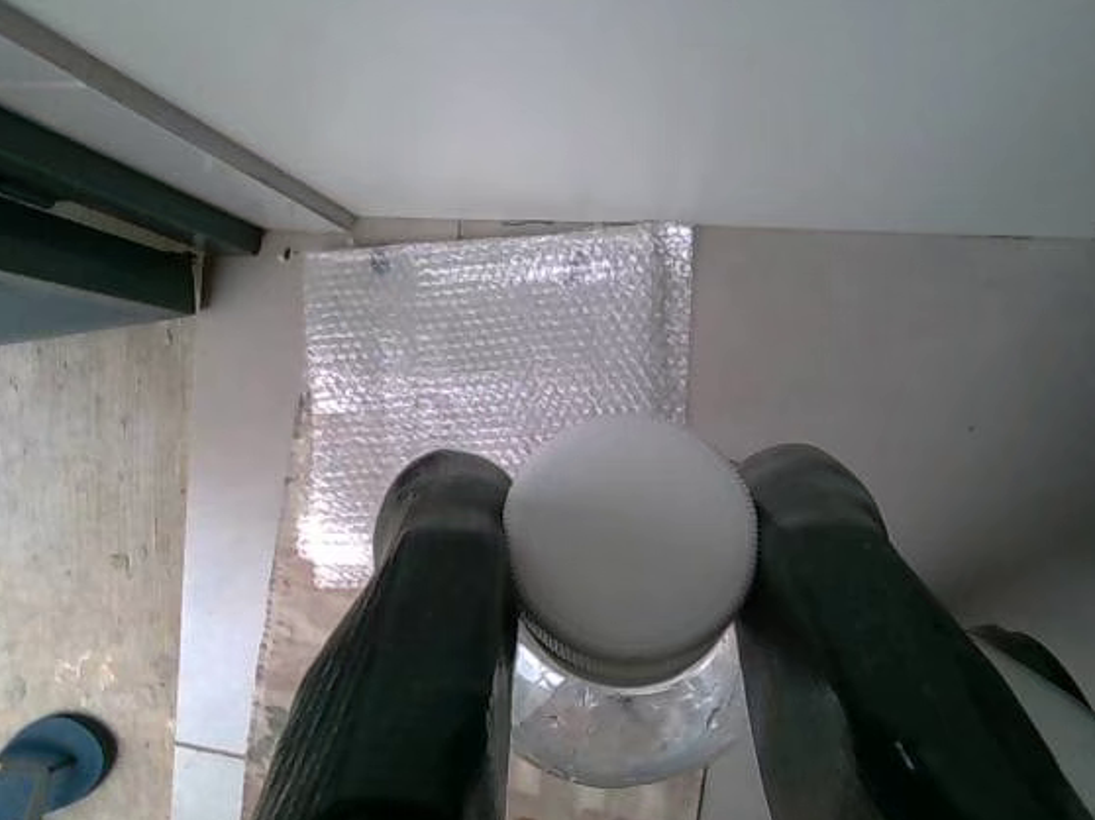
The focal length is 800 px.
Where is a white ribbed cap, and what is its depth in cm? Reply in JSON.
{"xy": [628, 518], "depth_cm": 8.2}
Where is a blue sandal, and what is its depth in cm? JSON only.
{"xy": [57, 760], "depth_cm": 82.8}
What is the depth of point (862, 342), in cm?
59.8
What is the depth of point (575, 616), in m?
0.079
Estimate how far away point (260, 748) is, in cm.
72.9
